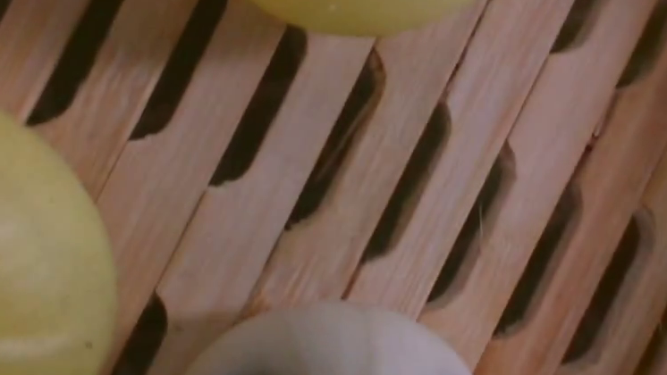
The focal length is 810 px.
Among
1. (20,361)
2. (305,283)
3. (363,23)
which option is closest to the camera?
(20,361)

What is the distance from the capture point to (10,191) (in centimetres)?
9.3

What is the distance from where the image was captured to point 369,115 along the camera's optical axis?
0.448ft

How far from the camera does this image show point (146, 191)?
0.128 metres

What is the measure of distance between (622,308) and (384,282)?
0.153 feet

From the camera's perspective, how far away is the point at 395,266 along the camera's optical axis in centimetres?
13.7

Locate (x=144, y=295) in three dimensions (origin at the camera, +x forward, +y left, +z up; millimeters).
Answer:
(128, 30, -17)

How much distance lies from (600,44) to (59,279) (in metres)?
0.102

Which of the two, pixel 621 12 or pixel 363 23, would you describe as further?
pixel 621 12

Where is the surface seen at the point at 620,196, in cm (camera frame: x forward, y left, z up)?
(14.8, -5.2, -0.2)

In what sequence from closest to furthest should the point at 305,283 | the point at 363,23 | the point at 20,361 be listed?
1. the point at 20,361
2. the point at 363,23
3. the point at 305,283

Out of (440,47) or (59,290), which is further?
(440,47)

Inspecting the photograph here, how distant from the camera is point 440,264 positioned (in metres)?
0.139

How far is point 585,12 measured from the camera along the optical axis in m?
0.147

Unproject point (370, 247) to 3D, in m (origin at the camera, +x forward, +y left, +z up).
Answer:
(0.136, -0.006, -0.010)

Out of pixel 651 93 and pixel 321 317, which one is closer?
pixel 321 317

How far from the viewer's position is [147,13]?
0.128 meters

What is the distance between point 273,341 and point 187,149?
36 millimetres

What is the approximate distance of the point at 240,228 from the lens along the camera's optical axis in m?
0.131

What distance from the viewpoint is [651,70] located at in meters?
0.149

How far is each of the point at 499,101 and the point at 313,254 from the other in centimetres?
4.2

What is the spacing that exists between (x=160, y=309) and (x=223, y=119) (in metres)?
0.032
